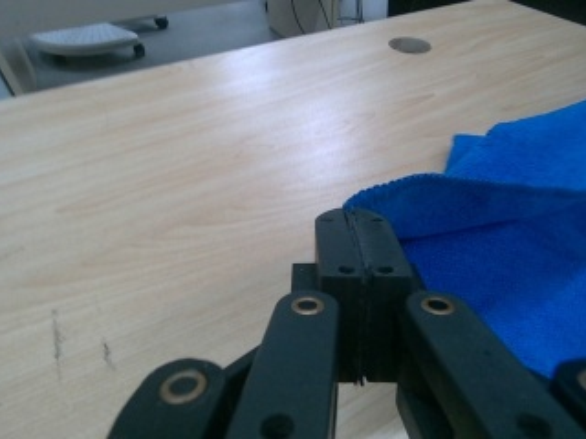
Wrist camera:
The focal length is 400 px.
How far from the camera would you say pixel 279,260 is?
Around 23.1 centimeters
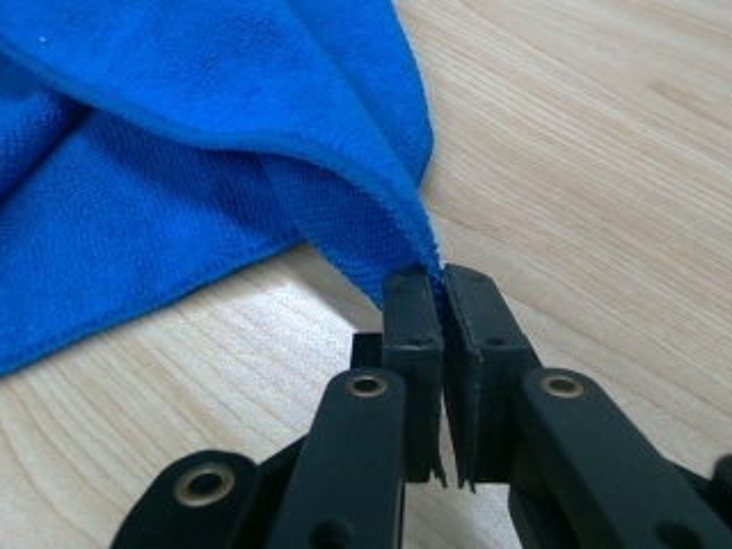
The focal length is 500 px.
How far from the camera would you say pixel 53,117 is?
Around 16.0 centimeters
